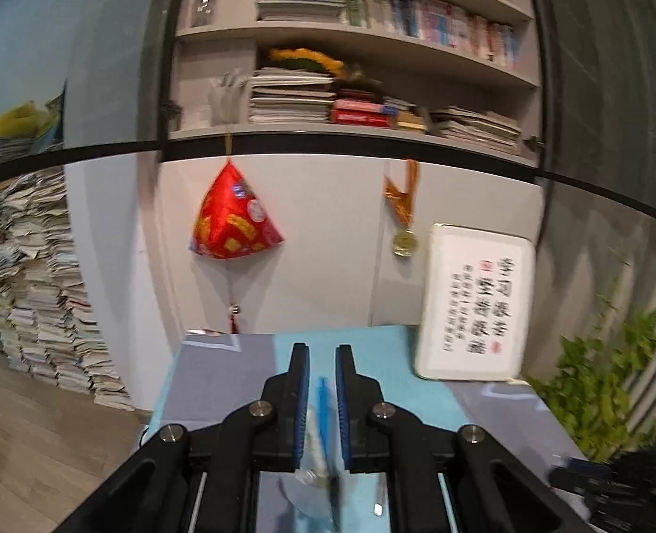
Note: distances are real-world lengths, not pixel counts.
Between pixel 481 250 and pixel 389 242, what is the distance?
297 millimetres

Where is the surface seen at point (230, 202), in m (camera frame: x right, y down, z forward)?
(-0.179, -0.120, 0.505)

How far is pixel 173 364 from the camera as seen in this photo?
404 millimetres

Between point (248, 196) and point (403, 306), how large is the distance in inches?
19.47

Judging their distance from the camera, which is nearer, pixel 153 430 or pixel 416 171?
pixel 153 430

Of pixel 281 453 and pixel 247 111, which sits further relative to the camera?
pixel 247 111

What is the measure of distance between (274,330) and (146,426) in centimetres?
63.2

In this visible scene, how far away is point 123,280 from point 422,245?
744 millimetres

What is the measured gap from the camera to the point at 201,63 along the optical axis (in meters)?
0.538

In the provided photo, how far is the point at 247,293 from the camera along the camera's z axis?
69.3cm

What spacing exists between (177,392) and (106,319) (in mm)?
453

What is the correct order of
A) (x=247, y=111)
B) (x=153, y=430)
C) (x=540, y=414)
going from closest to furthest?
1. (x=153, y=430)
2. (x=540, y=414)
3. (x=247, y=111)

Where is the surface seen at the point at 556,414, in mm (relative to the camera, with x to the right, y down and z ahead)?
(474, 297, 399)

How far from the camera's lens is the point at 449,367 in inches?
15.85

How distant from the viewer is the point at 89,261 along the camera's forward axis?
535mm

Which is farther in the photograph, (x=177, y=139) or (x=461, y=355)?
(x=177, y=139)

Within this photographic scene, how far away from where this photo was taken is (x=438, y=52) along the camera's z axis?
1.838ft

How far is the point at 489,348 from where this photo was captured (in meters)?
0.396

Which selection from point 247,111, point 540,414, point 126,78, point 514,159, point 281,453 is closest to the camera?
point 281,453

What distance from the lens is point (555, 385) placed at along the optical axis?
46.2 centimetres

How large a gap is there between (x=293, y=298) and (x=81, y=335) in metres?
0.770

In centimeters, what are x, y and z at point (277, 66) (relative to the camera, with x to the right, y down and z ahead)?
(-13.0, -52.6, 61.9)

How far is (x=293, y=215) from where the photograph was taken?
2.074 ft
